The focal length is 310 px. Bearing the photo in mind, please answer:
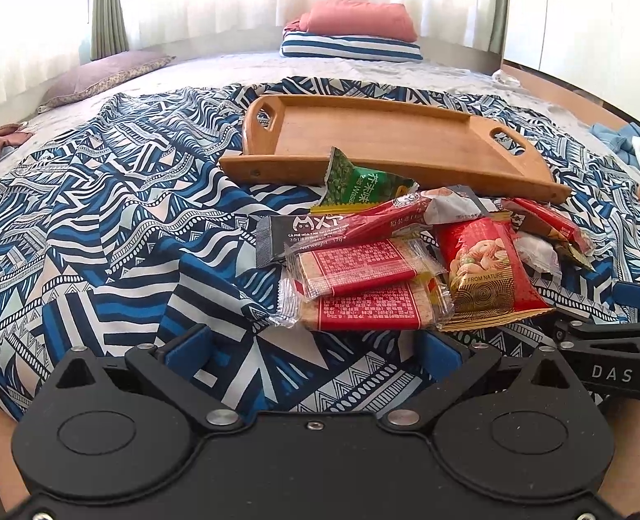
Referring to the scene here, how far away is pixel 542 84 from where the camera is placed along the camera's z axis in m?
0.99

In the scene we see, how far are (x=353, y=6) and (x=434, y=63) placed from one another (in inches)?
19.44

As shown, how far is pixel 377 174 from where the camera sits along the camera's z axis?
0.686 feet

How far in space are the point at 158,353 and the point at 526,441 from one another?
108 mm

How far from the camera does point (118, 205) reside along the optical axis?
218 millimetres

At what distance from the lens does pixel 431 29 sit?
130.3 centimetres

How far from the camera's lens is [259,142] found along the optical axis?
0.28 meters

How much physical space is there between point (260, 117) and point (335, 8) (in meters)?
1.18

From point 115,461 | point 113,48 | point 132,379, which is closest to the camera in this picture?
point 115,461

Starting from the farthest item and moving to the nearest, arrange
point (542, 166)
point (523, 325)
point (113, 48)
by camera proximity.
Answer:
point (113, 48) > point (542, 166) > point (523, 325)

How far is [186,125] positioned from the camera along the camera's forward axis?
341 mm

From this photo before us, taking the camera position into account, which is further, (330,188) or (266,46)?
(266,46)

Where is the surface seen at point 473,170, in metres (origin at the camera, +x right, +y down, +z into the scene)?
(0.145, -0.083, 0.256)

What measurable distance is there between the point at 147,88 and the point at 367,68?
708mm

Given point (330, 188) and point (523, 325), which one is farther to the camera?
point (330, 188)

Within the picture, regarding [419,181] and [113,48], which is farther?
[113,48]

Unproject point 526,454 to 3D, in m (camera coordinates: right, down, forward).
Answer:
(0.041, 0.038, 0.041)

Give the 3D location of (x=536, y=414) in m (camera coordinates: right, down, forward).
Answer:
(0.050, 0.036, 0.051)

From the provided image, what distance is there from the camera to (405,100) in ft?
1.73

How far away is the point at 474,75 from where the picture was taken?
1.10 meters

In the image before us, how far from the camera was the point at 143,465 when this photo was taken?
0.132ft

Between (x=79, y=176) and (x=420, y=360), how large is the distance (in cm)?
37.6

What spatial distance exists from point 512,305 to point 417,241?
0.07 meters
